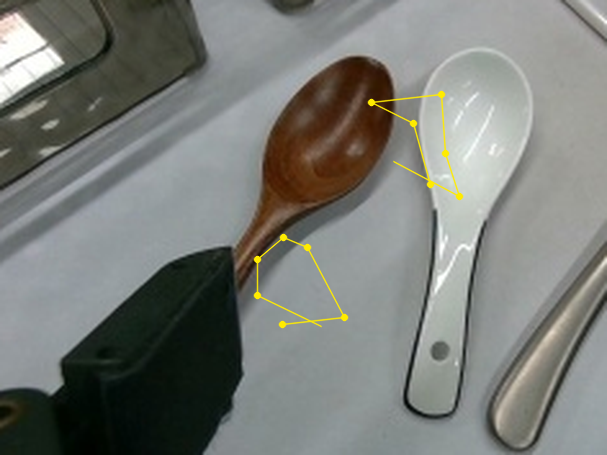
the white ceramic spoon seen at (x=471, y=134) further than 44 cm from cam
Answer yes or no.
No
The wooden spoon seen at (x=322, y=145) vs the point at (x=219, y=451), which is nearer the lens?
The point at (x=219, y=451)
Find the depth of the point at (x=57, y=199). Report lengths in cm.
~22.1 cm
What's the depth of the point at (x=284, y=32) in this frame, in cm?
~24.8 cm
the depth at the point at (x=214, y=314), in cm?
~9.1 cm
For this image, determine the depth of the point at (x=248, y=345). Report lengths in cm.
~19.0 cm
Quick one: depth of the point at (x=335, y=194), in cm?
~20.0 cm
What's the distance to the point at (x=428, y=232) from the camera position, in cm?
~20.0 cm
